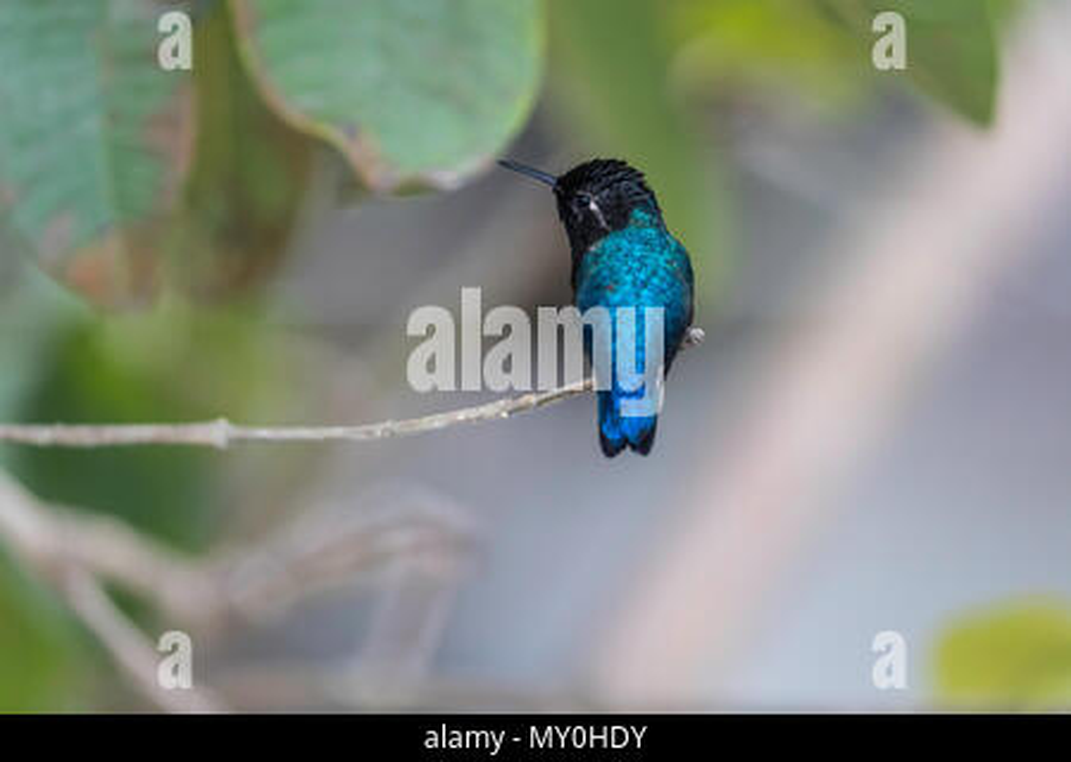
Checking: how far is the blue hummingbird seen at (619, 282) from my camera right now? I need it in centimeters.
Approx. 40.8 centimetres.
Determine the physical width of the blue hummingbird seen at (619, 282). I need it in centimeters.
Approx. 1.8 centimetres.
